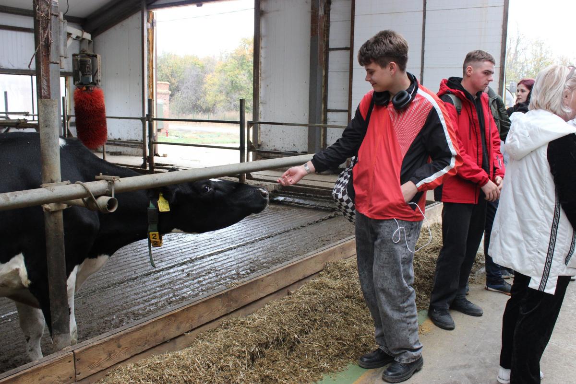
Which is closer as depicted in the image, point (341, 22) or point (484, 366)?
point (484, 366)

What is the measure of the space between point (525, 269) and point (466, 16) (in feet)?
23.0

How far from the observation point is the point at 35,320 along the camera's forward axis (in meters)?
2.54

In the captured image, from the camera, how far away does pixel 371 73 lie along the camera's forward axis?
6.82ft

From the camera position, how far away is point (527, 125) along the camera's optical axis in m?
2.04

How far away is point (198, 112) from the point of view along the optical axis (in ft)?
104

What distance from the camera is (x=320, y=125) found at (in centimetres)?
661

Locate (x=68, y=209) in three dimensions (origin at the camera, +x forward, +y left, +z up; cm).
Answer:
(237, 106, -9)

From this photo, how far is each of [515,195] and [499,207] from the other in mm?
125

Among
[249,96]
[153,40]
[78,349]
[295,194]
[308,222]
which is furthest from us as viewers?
[249,96]

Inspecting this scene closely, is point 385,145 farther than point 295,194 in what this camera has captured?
No

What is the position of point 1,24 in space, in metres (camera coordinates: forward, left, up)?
(12.33, 7.23, 4.22)

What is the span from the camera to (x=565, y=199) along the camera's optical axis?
75.8 inches

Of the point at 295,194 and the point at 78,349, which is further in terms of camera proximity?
the point at 295,194

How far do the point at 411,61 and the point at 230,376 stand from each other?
7.50 m

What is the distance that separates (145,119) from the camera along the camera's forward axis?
802 centimetres

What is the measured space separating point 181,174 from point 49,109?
1.89 feet

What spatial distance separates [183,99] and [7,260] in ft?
102

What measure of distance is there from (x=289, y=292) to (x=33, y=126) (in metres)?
6.92

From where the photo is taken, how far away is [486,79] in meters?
2.83

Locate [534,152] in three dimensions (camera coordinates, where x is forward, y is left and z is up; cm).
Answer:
(202, -102, 16)

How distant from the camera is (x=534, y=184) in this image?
6.66 feet

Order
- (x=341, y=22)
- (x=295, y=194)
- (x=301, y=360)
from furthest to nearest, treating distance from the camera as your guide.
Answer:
(x=341, y=22)
(x=295, y=194)
(x=301, y=360)
